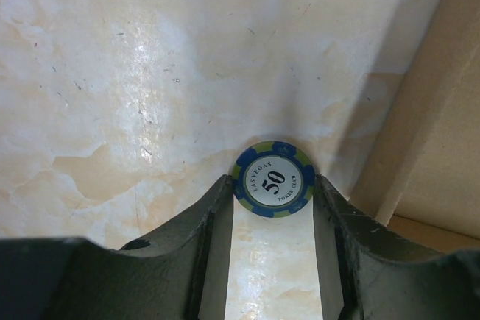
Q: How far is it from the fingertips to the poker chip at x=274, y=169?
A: About 0.9 centimeters from the poker chip at x=274, y=169.
